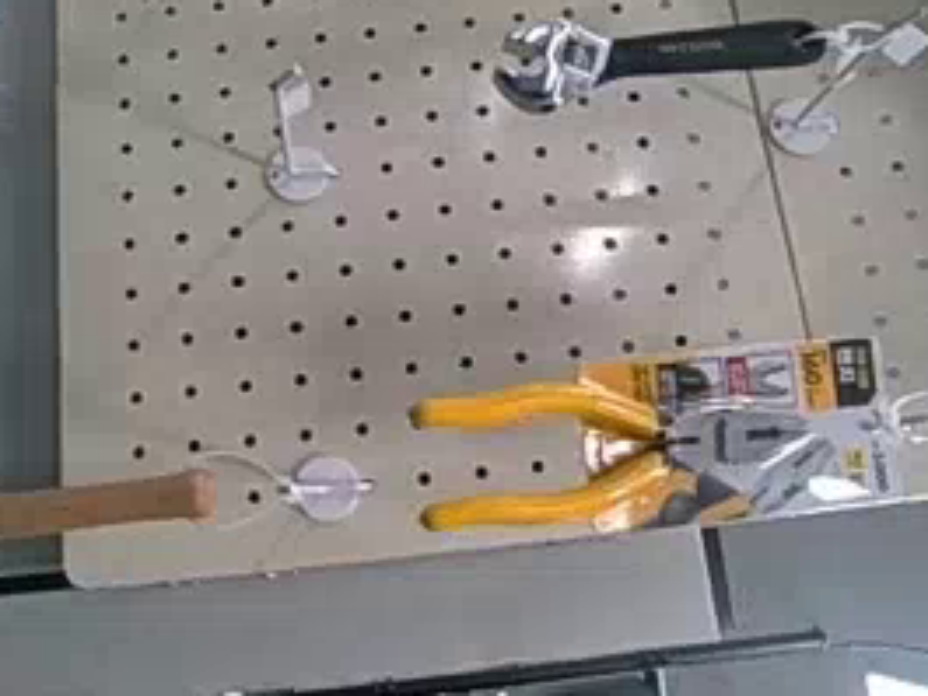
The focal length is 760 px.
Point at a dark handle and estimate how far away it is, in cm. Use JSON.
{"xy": [754, 47], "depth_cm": 33.5}
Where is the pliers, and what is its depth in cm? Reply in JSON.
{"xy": [712, 435], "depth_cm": 30.0}
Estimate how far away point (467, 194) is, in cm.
41.9
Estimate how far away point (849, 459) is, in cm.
31.3
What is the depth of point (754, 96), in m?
0.43
